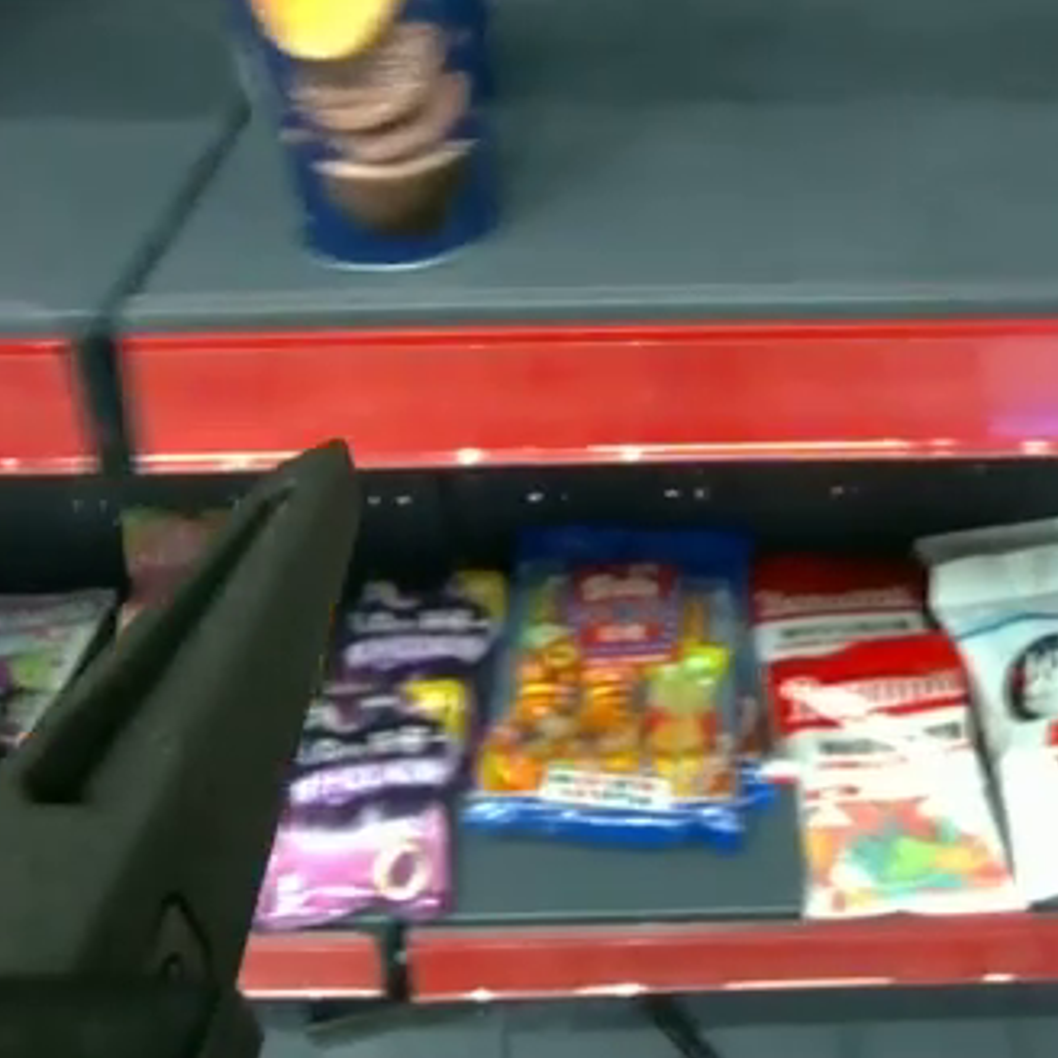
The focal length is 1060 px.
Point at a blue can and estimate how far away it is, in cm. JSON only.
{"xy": [356, 1], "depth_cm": 26.8}
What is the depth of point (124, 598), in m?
0.809
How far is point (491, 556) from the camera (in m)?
0.760
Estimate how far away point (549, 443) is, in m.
0.308
